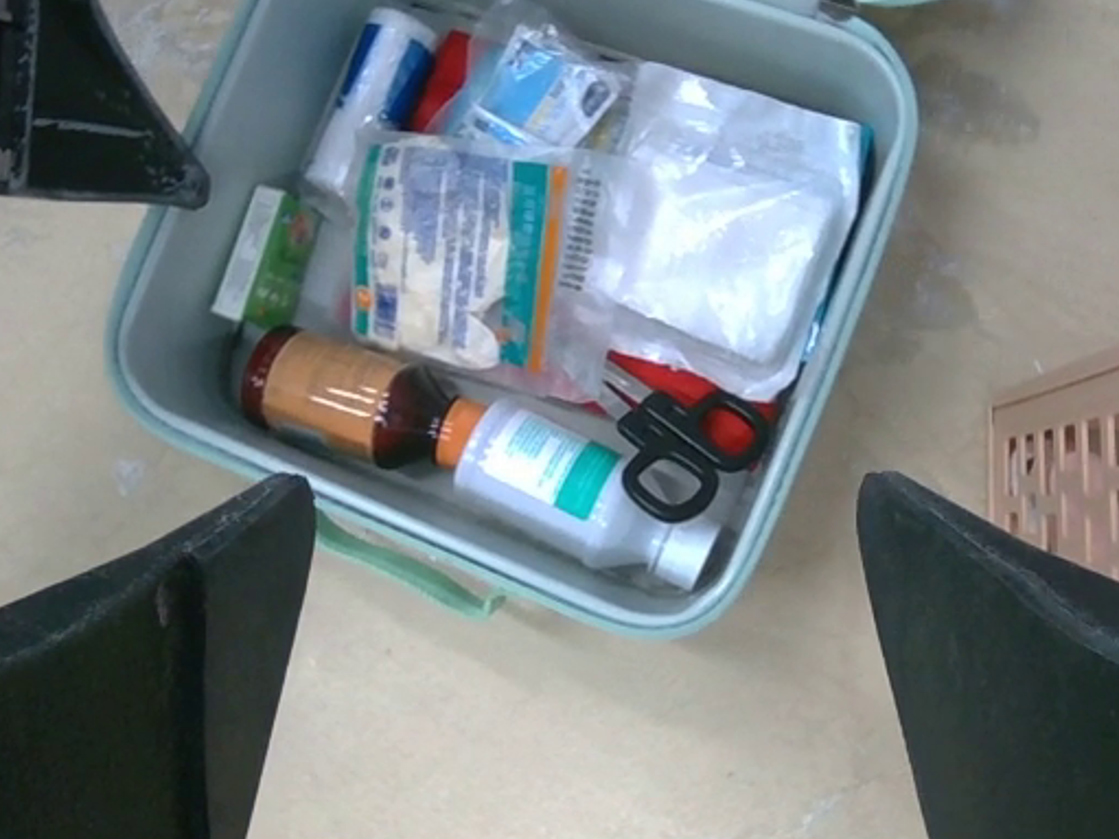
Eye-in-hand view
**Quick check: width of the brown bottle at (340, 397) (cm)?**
4.2

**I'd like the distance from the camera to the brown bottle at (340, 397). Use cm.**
36.9

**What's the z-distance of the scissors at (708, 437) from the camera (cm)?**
36.6

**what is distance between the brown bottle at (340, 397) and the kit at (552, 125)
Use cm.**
13.3

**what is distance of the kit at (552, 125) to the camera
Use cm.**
36.8

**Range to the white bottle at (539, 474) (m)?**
0.356

